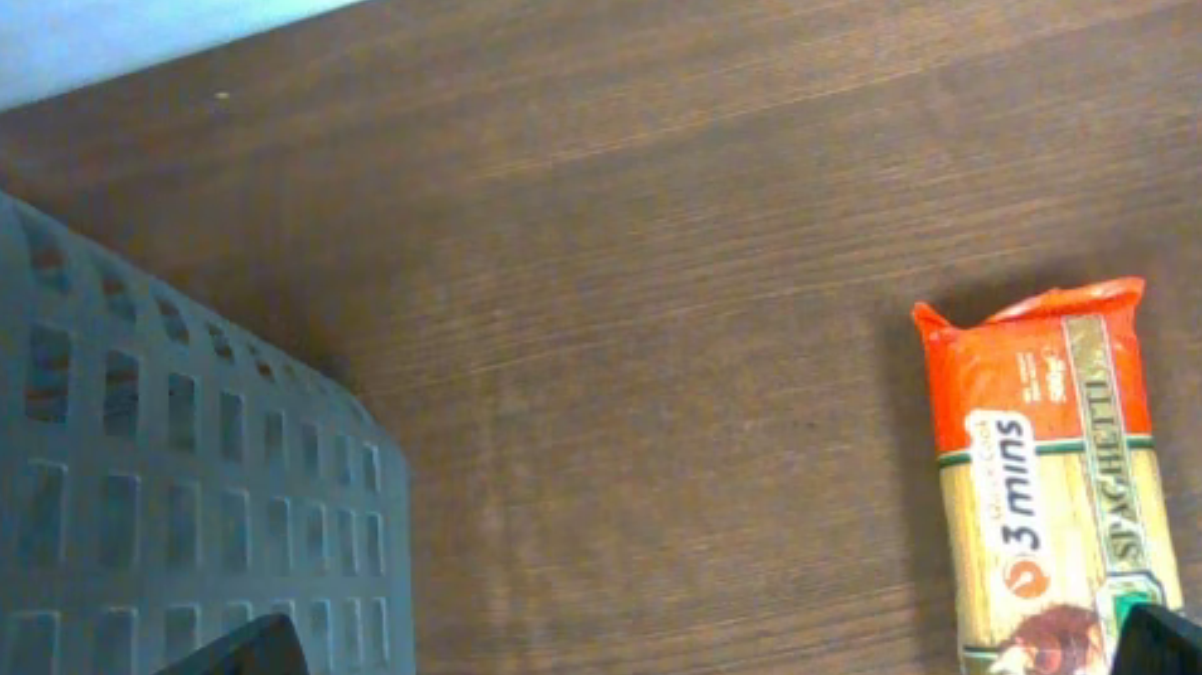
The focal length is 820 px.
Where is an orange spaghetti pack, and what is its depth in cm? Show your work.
Location: (1041, 406)
Opposite edges: (956, 569), (1171, 541)
Apparent size = √((1171 − 956)² + (569 − 541)²) = 217 px
Real size ≈ 8.1 cm
Distance from the camera = focal length × real size / apparent size = 820 × 8.1 / 217 = 30.6 cm
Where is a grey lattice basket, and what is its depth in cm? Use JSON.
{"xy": [154, 479], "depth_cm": 23.0}
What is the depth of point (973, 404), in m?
0.333
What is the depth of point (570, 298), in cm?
42.0
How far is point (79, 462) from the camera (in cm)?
20.4
